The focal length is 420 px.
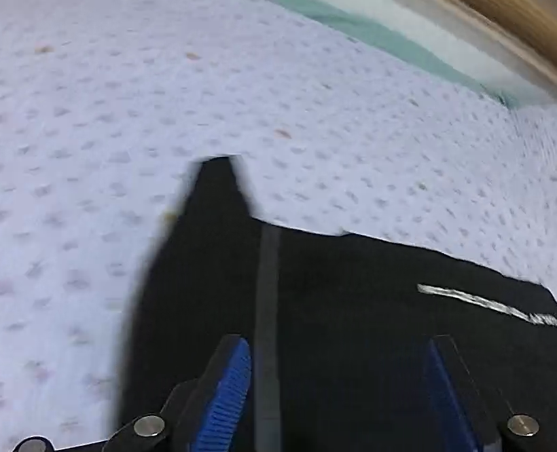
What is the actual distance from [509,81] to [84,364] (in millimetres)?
1293

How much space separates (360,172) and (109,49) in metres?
0.42

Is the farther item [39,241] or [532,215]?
[532,215]

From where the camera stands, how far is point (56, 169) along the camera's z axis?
376mm

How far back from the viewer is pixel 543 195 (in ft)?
2.65

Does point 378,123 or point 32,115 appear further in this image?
point 378,123

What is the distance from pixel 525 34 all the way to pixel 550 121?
0.29 meters

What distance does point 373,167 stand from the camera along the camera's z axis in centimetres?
61.3

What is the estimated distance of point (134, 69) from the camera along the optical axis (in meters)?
0.54

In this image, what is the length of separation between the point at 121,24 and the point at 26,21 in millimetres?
166

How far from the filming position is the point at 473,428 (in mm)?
75

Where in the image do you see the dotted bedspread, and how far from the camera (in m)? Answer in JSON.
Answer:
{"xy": [11, 149], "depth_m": 0.364}

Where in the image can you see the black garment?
(371, 380)

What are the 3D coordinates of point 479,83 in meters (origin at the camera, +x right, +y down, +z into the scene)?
(0.568, -0.418, 1.072)

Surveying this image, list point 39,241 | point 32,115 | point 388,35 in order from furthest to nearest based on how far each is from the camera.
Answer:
point 388,35 > point 32,115 > point 39,241

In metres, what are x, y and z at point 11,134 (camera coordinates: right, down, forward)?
(-0.286, -0.095, 0.376)

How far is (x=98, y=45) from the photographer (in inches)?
21.53

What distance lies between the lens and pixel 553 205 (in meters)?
0.78

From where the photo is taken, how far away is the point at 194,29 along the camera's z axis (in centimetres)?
69.5
